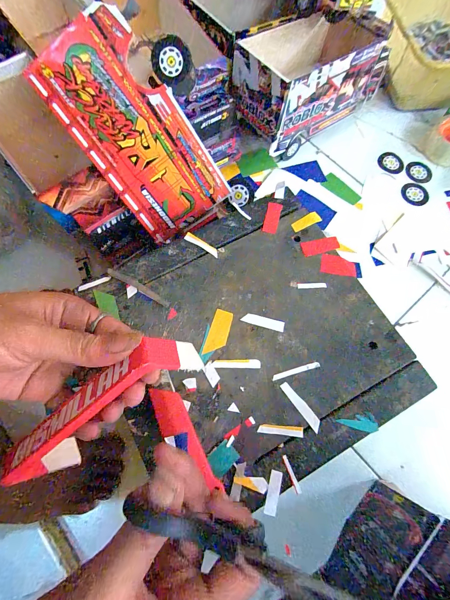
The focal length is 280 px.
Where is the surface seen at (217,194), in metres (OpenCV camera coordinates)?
(-0.011, -0.152, 0.408)

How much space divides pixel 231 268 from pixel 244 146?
0.363 metres

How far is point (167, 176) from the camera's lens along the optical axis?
393 mm

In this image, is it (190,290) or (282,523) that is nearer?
(190,290)

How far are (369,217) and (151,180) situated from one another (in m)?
0.428

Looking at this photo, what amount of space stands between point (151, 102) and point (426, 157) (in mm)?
576

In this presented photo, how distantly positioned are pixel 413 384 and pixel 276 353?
13.4cm

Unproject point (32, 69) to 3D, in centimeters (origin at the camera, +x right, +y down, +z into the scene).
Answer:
(-23.4, -27.8, 34.1)

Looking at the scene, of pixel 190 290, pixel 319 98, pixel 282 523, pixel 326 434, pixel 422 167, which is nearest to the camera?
pixel 326 434

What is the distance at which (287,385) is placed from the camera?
27.4cm

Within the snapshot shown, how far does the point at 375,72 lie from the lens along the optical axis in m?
0.557

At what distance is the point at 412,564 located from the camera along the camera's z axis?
0.919 ft

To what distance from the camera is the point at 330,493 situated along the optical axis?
1.366ft

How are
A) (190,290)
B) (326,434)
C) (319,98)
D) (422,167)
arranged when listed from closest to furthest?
(326,434)
(190,290)
(319,98)
(422,167)

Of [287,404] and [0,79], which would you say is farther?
[0,79]

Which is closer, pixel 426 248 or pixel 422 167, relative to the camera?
pixel 426 248

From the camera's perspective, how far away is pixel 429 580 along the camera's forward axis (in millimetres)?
275

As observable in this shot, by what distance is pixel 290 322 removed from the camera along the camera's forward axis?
29.5cm

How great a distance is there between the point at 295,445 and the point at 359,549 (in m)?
0.218

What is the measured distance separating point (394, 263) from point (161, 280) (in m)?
0.451

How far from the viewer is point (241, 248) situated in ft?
1.060

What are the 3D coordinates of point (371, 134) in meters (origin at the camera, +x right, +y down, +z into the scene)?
(0.327, -0.370, 0.630)

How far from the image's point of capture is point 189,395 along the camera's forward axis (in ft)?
0.887
